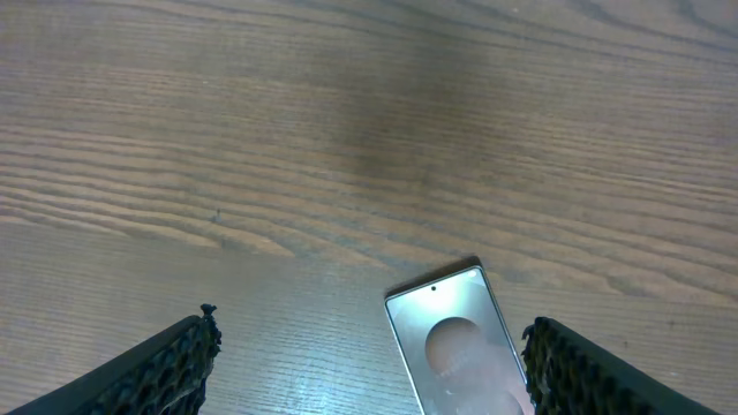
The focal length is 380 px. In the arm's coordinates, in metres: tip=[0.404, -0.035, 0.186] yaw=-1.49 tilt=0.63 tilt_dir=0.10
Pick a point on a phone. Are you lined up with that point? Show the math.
Phone: at (452, 336)
Where the gripper would land if lowered vertically: (373, 295)
Error right in the image ≈ 0.058 m
Error up in the image ≈ -0.029 m
Image right, in the arm's axes = (cos(yaw), sin(yaw)) = (cos(-1.49), sin(-1.49)) = (0.081, -0.997)
Image up, in the arm's axes = (-sin(yaw), cos(yaw)) = (0.997, 0.081)
Move = error right × image right + error up × image up = 0.058 × (0.081, -0.997) + (-0.029) × (0.997, 0.081) = (-0.024, -0.060) m
Target = tip + move = (0.404, -0.035) + (-0.024, -0.060) = (0.380, -0.095) m
Length of the move = √((-0.024)² + (-0.060)²) = 0.065 m
Lined up (within 0.02 m)? 0.065 ≥ 0.02, so no
